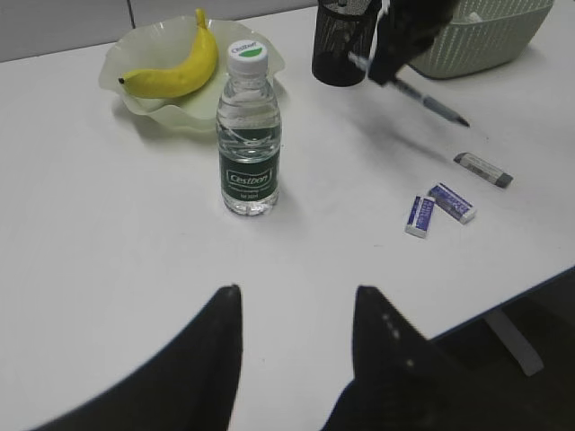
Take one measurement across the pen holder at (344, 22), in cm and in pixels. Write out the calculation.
Actual span ~ 7.2 cm
Edge pixels: (315, 38), (370, 44)
Apparent span = sqrt((370 - 315)**2 + (44 - 38)**2) = 55 px
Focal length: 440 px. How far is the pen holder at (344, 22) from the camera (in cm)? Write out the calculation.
Depth = focal length * actual span / apparent span = 440 * 7.2 / 55 = 57.6 cm
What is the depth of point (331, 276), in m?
0.409
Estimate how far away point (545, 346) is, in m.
1.092
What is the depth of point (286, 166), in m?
0.500
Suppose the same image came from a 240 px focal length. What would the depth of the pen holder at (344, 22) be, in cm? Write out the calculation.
Depth = focal length * actual span / apparent span = 240 * 7.2 / 55 = 31.4 cm
